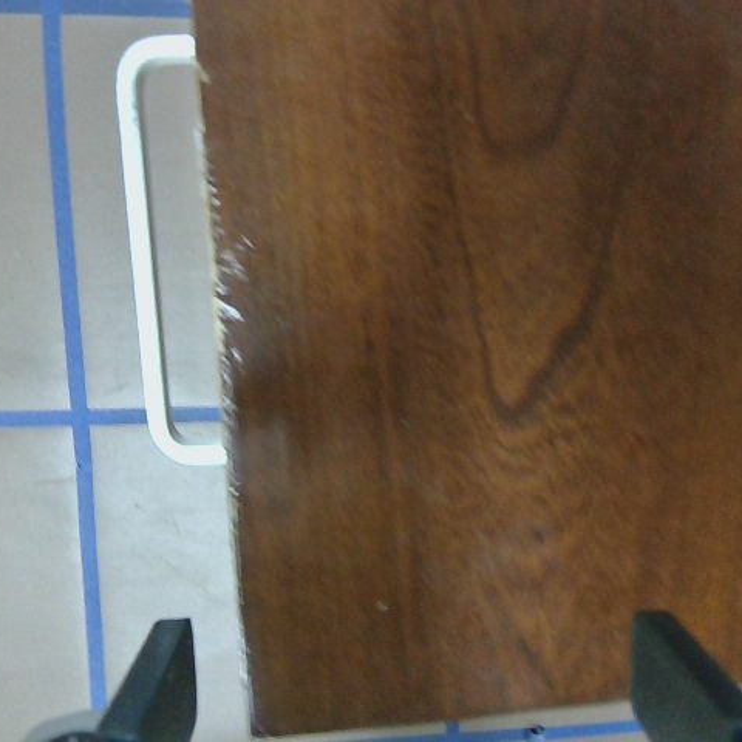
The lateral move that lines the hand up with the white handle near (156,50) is 3 inches left.
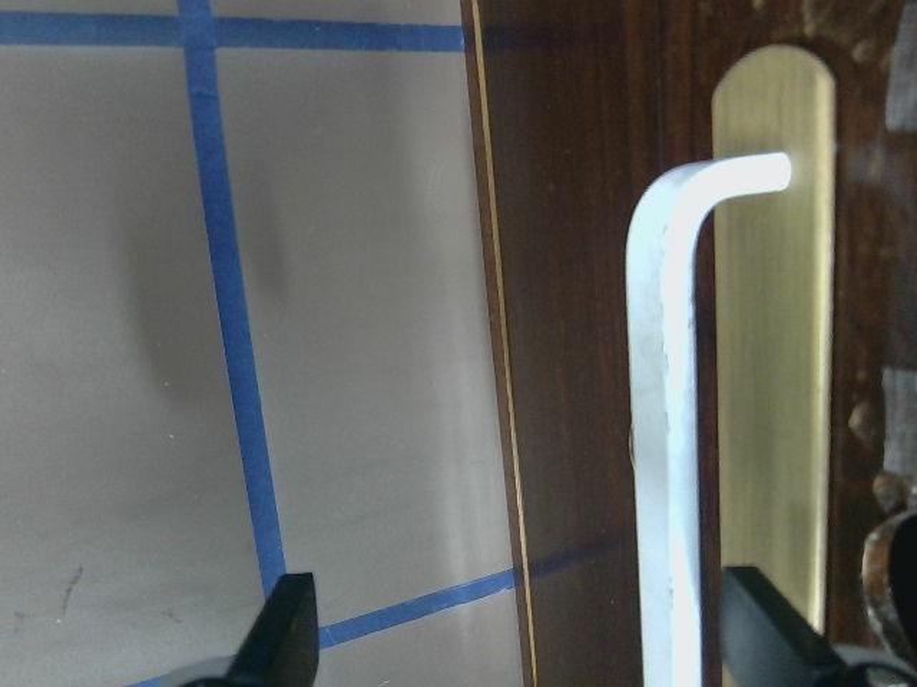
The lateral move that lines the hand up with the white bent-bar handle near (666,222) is 1 inch right.
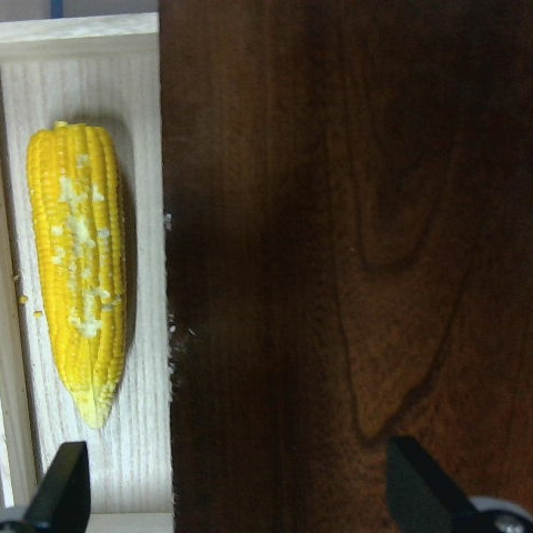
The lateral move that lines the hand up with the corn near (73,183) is 3 inches left.
